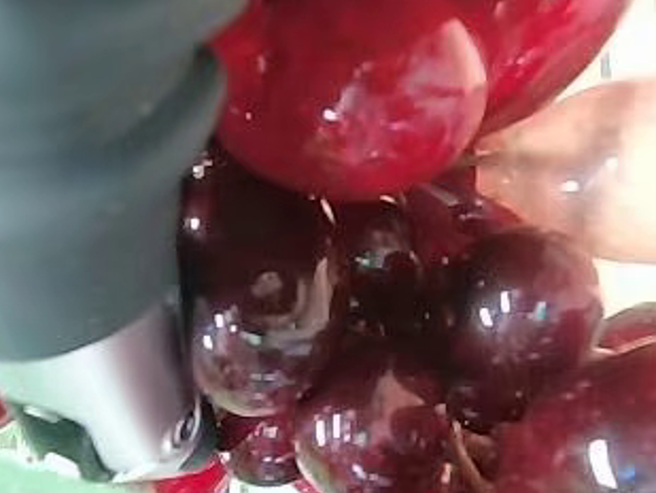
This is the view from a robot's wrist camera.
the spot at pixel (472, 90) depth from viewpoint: 7 cm
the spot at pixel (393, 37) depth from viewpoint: 7 cm
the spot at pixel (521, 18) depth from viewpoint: 8 cm
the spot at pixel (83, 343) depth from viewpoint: 7 cm
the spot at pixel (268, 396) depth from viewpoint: 8 cm
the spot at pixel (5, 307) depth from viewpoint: 6 cm
